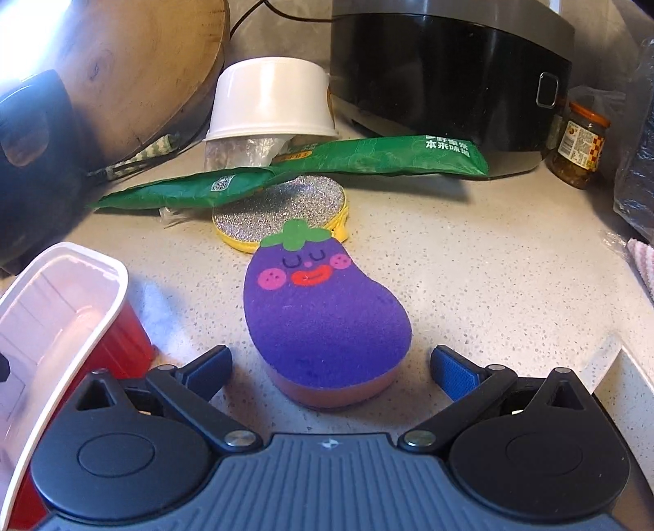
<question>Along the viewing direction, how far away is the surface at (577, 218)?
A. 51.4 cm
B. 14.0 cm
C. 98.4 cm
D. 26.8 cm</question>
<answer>D. 26.8 cm</answer>
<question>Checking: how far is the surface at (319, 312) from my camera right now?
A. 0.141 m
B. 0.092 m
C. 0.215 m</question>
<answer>A. 0.141 m</answer>
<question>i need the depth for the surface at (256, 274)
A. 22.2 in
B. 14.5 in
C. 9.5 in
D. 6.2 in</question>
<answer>D. 6.2 in</answer>
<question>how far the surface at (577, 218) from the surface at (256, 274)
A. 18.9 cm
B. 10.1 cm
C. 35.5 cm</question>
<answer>C. 35.5 cm</answer>
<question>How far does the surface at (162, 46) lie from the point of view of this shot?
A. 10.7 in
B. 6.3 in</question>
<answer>A. 10.7 in</answer>
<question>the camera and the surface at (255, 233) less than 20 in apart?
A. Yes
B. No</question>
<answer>A. Yes</answer>
